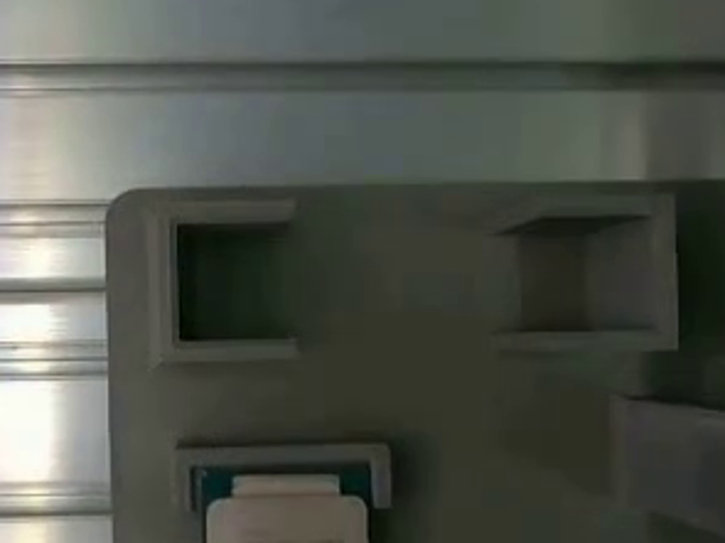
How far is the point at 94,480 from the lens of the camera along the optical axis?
26.4 cm

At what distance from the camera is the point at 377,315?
0.275m

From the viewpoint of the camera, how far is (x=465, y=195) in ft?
0.926

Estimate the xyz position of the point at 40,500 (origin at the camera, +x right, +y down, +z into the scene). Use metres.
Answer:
(-0.090, 0.064, 0.261)

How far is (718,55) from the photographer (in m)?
0.305

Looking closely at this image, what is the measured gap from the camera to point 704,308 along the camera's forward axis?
294 millimetres

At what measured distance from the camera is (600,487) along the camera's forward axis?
0.936ft

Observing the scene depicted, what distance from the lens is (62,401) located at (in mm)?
264

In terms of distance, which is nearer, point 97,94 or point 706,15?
point 97,94

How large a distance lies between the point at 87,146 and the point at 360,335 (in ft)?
0.306

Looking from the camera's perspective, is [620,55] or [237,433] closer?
[237,433]

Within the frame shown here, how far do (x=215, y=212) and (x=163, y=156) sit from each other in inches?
1.86

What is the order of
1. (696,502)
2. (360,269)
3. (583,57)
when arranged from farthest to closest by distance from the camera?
(583,57)
(360,269)
(696,502)

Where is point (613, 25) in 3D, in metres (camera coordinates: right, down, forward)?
(0.071, -0.071, 0.300)

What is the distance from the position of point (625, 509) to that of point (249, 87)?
16.1cm

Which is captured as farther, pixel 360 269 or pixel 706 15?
pixel 706 15

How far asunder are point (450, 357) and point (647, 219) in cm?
6.3

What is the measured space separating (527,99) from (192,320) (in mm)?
115

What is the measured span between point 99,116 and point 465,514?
0.152 metres

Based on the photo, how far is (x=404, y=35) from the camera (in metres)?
0.288

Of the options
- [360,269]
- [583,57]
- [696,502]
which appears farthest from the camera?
[583,57]

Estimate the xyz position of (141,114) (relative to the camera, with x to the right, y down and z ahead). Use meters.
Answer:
(-0.063, -0.045, 0.272)

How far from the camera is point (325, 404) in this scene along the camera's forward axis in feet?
0.889
